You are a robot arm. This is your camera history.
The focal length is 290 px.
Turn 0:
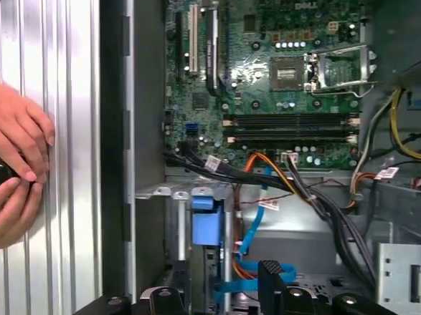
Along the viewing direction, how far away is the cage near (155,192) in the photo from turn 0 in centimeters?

23.9

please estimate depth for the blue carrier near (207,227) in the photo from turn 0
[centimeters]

23.3

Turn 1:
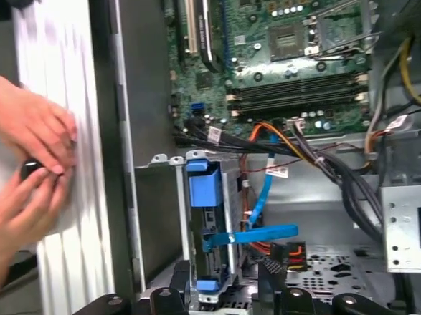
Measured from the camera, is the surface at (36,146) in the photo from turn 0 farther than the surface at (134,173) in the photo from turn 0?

yes

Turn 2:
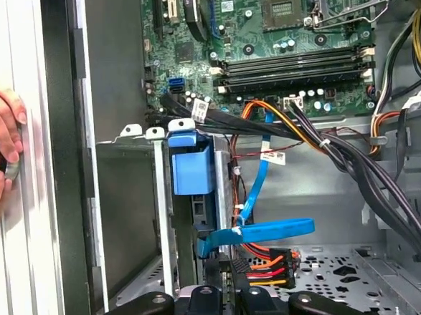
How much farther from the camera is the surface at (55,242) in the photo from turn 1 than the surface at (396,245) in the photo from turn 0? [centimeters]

27.6

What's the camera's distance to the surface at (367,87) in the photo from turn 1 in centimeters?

31.3

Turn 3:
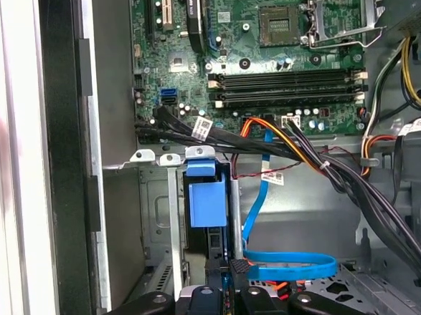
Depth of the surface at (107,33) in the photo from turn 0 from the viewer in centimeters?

22.7

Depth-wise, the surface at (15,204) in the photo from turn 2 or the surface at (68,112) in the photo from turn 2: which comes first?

surface at (68,112) in the photo from turn 2

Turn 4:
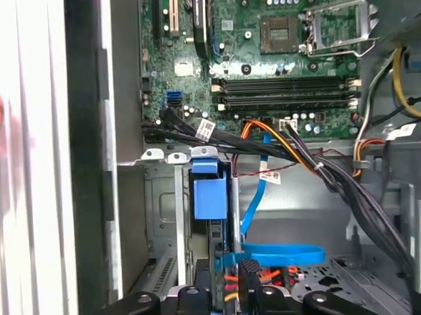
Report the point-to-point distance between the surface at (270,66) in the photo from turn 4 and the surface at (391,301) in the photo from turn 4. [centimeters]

25.6

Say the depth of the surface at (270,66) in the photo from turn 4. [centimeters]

32.2

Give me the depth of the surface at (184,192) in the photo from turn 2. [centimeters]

17.8

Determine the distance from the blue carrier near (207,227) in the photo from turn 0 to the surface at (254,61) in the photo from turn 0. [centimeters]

23.0

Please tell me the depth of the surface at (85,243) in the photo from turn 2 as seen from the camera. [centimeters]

17.4

